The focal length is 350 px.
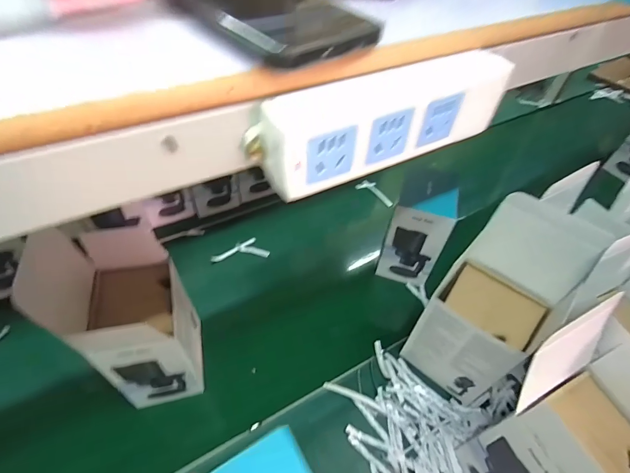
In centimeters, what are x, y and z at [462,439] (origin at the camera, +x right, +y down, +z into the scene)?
(25.7, 35.4, 60.9)

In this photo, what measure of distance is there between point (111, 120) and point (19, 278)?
0.340 meters

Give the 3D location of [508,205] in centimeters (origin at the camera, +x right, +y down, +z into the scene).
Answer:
(29.3, -4.7, 53.0)

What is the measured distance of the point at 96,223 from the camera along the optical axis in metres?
0.739

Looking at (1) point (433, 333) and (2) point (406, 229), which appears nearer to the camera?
(1) point (433, 333)

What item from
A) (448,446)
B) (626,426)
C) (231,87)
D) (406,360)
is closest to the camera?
(231,87)

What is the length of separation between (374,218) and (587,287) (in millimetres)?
687

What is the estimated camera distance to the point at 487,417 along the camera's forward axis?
0.642 metres

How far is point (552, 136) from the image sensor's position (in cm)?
170.8

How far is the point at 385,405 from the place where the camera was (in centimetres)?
65.0

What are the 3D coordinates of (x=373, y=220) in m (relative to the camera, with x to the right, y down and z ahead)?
(0.205, -0.058, 1.229)

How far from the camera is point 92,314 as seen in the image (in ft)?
1.697

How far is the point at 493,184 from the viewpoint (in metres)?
1.765

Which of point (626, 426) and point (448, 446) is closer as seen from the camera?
point (626, 426)

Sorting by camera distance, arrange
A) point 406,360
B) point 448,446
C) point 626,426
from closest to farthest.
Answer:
point 626,426
point 448,446
point 406,360

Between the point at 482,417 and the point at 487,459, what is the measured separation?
140 millimetres

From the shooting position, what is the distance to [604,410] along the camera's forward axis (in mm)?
459

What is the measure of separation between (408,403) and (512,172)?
4.495 feet

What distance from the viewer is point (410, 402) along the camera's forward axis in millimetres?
653

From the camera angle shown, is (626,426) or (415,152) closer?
(415,152)

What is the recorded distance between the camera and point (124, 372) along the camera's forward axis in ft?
1.787

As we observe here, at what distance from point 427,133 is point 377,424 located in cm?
57.2

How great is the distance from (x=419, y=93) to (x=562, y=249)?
43.1 cm
